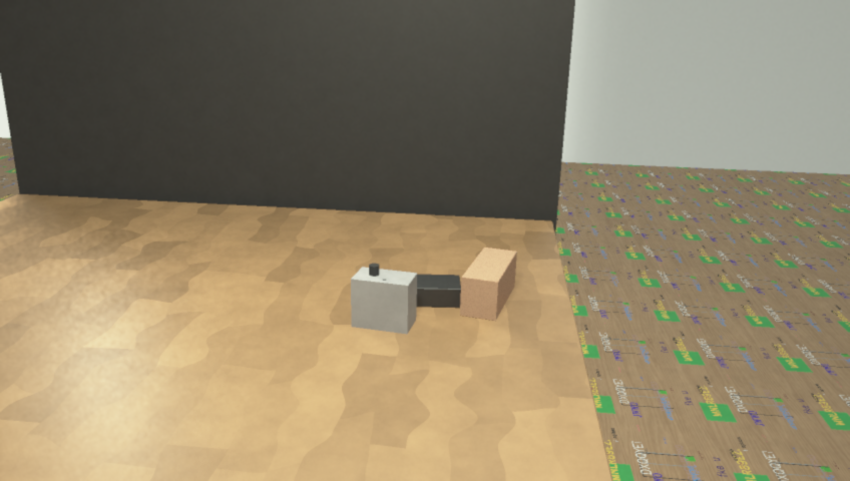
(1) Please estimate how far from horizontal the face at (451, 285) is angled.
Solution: 2 deg
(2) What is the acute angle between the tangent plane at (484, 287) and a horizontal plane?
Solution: 90 deg
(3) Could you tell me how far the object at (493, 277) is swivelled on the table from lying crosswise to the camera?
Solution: 72 deg
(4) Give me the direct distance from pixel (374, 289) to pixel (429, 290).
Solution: 10.3 centimetres
